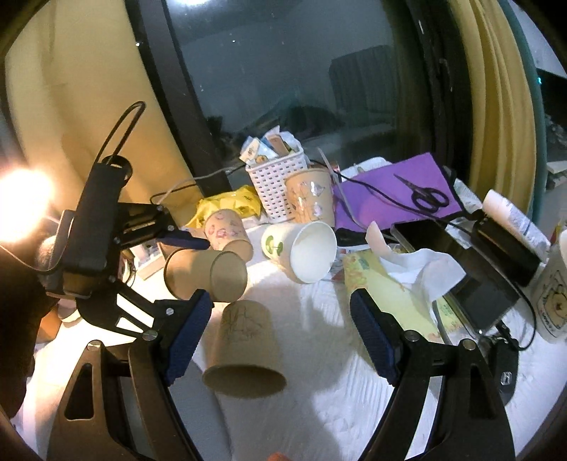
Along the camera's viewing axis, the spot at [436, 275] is 138 mm out.
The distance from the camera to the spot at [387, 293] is 164 mm.
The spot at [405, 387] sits 46 mm from the camera.
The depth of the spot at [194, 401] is 166 mm.
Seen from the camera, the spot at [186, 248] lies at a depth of 227 mm.
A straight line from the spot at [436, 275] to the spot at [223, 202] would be 362 mm long.
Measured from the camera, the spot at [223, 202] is 401 mm away.
